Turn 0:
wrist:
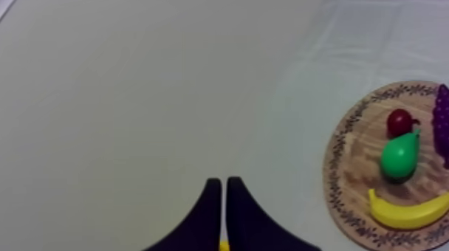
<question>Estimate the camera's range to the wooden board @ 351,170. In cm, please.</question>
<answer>49.7</answer>
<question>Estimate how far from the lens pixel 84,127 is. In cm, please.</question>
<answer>50.8</answer>
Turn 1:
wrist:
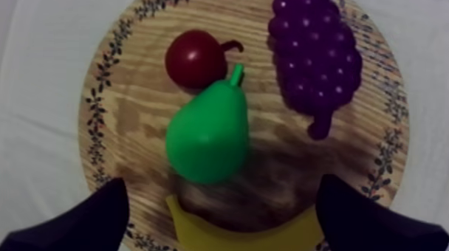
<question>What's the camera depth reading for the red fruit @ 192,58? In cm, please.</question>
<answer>22.1</answer>
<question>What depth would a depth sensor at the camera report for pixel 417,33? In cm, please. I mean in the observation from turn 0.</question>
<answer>53.4</answer>
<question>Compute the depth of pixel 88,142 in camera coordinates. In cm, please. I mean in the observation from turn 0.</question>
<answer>51.5</answer>
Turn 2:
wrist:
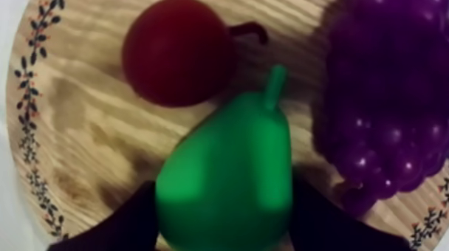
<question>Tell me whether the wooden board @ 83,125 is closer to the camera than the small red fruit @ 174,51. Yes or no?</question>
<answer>No.</answer>
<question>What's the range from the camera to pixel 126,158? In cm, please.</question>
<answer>17.8</answer>
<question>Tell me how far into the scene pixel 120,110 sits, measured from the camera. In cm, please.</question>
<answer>16.9</answer>
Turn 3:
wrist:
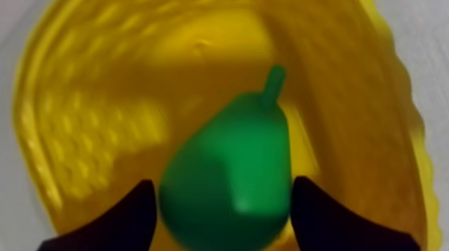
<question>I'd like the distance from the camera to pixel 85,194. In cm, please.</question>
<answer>17.7</answer>
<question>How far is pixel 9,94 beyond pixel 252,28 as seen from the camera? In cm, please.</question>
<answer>9.4</answer>
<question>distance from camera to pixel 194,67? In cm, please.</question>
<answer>22.5</answer>
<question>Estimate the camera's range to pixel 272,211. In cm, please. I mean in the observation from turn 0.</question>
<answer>57.2</answer>
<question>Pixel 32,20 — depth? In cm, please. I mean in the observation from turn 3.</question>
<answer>27.4</answer>
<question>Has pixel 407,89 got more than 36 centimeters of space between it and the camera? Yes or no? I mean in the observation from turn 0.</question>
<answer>Yes.</answer>
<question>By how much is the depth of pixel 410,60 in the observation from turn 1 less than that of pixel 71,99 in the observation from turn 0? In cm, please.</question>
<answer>26.4</answer>
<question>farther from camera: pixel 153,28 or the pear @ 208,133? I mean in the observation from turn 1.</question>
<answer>pixel 153,28</answer>
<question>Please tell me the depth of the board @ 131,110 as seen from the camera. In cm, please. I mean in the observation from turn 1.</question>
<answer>28.3</answer>
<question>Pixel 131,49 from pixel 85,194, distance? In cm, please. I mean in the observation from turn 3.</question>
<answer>11.3</answer>
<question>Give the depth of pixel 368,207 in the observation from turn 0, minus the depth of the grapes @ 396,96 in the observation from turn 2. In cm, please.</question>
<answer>34.6</answer>
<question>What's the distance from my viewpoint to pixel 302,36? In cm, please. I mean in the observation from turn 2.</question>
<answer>14.1</answer>
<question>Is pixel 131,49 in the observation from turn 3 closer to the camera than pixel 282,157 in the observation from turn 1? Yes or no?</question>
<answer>Yes.</answer>
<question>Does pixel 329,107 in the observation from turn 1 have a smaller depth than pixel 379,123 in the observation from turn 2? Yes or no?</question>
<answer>No.</answer>
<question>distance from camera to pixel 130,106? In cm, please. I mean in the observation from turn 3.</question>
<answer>22.4</answer>
